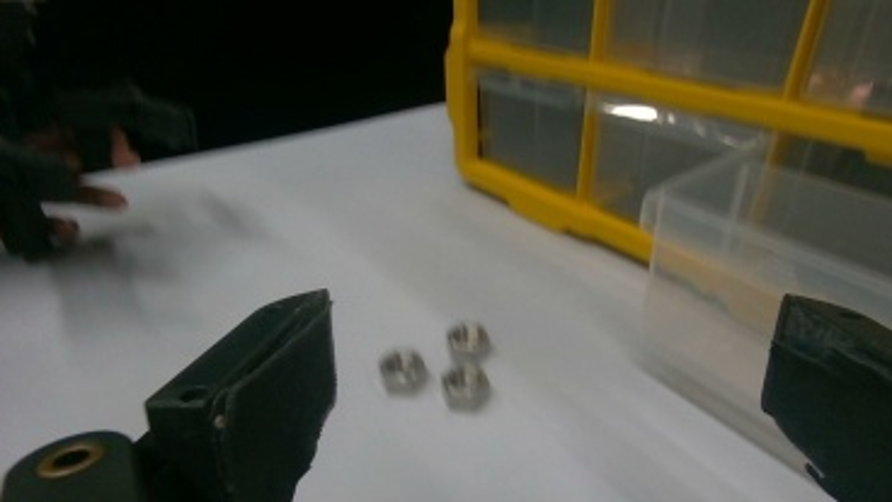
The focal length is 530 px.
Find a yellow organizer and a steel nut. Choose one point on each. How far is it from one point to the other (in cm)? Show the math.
Yellow organizer: at (774, 76), depth ≈ 25.5 cm
Steel nut: at (401, 367), depth ≈ 26.3 cm
Difference in the image plane ≈ 23.2 cm
Depth difference = 26.3 - 25.5 = 0.8 cm
Total distance = √(difference in the image plane² + depth difference²) = √(23.2² + 0.8²) = 23.2 cm
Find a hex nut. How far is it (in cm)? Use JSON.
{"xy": [469, 345], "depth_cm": 28.0}
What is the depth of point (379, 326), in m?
0.302
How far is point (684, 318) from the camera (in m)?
0.225
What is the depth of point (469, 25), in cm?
39.7
